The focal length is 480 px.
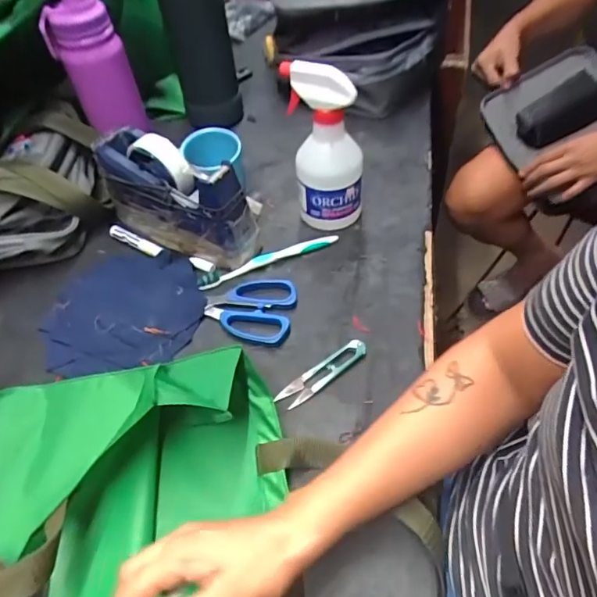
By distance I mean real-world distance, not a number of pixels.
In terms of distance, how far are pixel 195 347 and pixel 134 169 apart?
0.716 feet

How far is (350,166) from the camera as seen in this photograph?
1.804 ft

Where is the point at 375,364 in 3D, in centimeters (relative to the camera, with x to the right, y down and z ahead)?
(7.7, 6.6, 48.3)

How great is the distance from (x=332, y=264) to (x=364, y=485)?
29.7cm

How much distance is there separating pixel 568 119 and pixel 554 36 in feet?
0.932

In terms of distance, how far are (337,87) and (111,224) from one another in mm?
327

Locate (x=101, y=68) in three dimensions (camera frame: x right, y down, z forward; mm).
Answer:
(-254, -296, 621)

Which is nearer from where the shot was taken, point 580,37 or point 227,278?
point 227,278

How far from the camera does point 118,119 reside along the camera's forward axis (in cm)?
67.9

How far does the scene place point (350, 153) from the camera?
54.9cm

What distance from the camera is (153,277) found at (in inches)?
22.03

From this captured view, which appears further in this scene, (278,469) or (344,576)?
(278,469)

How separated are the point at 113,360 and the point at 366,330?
0.867 feet

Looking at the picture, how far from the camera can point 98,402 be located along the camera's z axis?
1.518ft

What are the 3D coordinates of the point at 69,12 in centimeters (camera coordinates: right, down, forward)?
(-27.3, -34.2, 57.5)

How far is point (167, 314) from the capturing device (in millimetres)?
522

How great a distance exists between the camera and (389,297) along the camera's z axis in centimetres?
53.2

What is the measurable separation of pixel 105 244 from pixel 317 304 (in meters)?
0.291

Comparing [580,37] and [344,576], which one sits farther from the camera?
[580,37]

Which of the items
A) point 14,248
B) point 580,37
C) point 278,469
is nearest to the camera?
point 278,469

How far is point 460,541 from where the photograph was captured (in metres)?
0.361

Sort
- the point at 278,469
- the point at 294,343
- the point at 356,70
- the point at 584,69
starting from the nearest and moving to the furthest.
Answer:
the point at 278,469, the point at 294,343, the point at 356,70, the point at 584,69

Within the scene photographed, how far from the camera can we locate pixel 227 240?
54.5 cm
